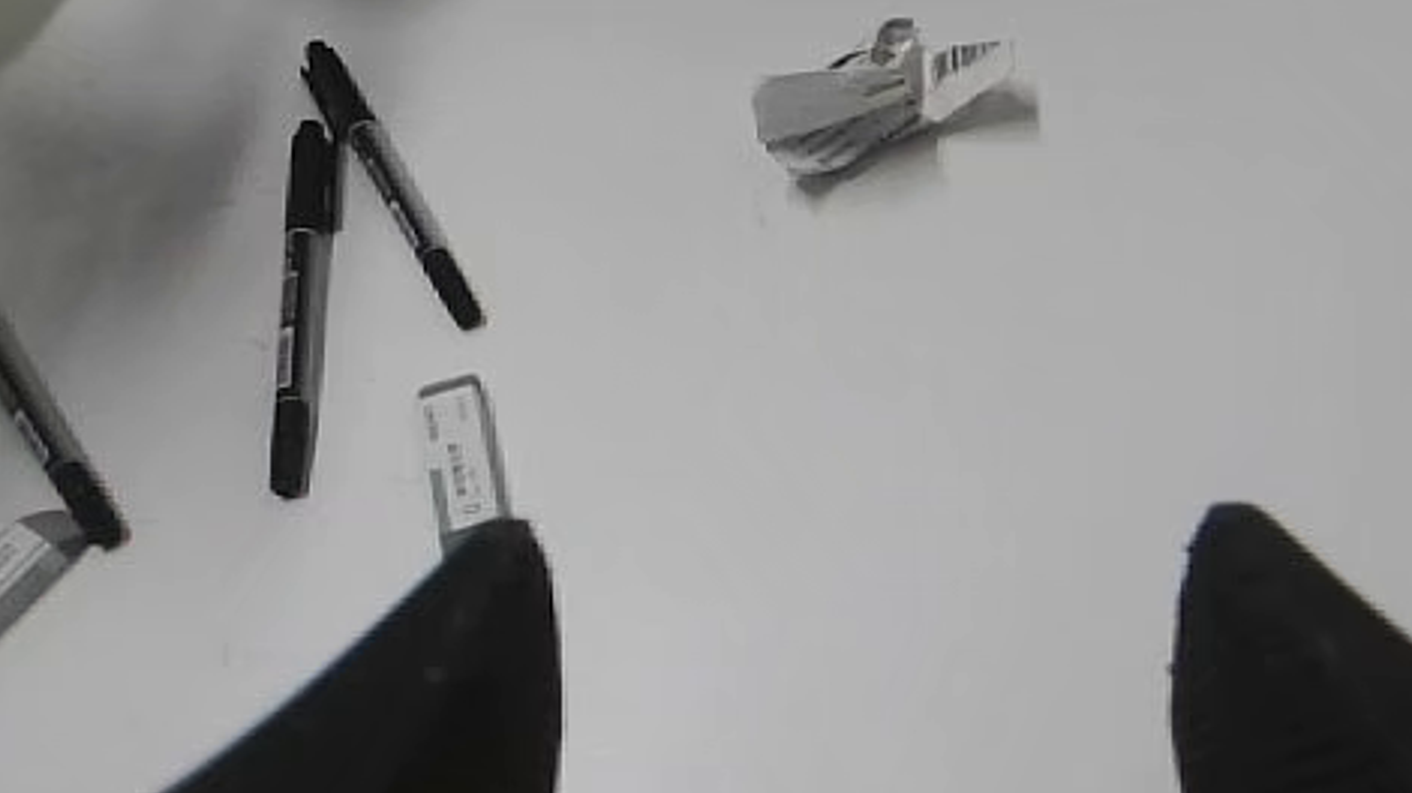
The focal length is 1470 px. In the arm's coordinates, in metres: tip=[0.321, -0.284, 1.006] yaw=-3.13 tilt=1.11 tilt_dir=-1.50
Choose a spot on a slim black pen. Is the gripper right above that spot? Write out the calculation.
Slim black pen: pixel (316, 166)
Spot straight below the gripper: below the image
Offset right in the image: about -0.184 m
Offset up in the image: about 0.265 m
Image right, in the arm's axes = (cos(yaw), sin(yaw)) = (cos(-3.13), sin(-3.13)) = (-1.000, -0.012)
Image up, in the arm's axes = (-sin(yaw), cos(yaw)) = (0.012, -1.000)
Move = offset right * image right + offset up * image up = -0.184 * (-1.000, -0.012) + 0.265 * (0.012, -1.000) = (0.187, -0.263) m
Goal = tip + move = (0.321, -0.284) + (0.187, -0.263) = (0.508, -0.547) m
Distance to move = sqrt(0.187^2 + (-0.263)^2) = 0.323 m
Lined up (within 0.02 m)? 0.323 >= 0.02, so no
